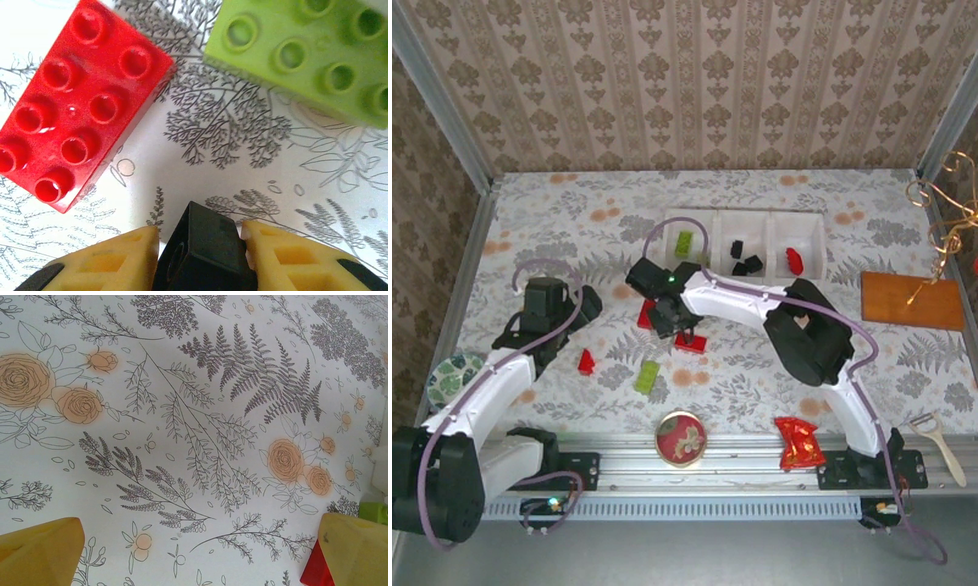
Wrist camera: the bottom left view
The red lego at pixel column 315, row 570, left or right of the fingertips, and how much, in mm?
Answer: 94 millimetres to the right
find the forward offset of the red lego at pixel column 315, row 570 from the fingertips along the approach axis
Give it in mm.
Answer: approx. 54 millimetres
